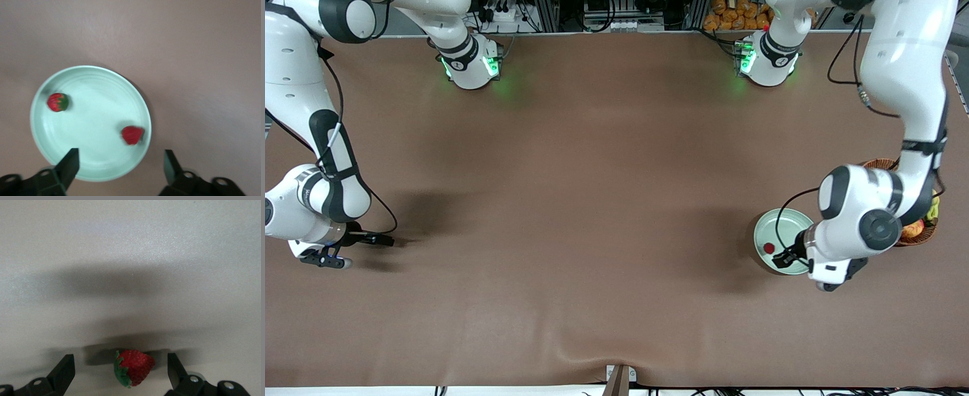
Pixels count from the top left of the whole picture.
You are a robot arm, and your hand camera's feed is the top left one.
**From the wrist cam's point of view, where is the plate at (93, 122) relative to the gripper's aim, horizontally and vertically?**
Left: 5.6 centimetres and up: 1.2 centimetres

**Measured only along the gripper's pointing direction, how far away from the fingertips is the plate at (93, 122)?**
11.4 centimetres

